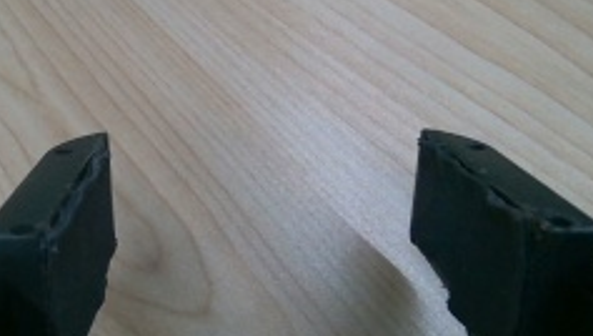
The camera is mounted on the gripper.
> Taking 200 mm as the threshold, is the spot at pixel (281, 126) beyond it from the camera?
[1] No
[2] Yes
1
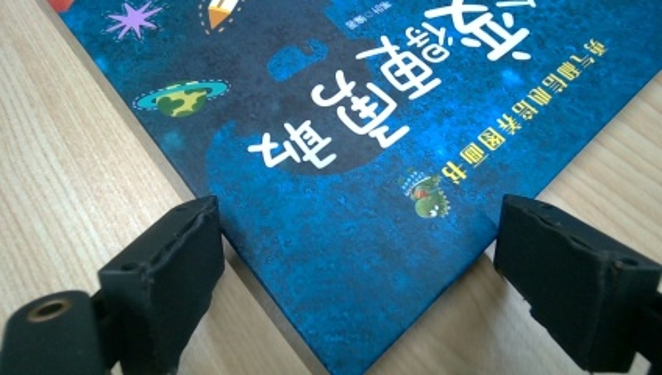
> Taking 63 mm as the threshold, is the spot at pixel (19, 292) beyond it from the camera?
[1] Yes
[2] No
1
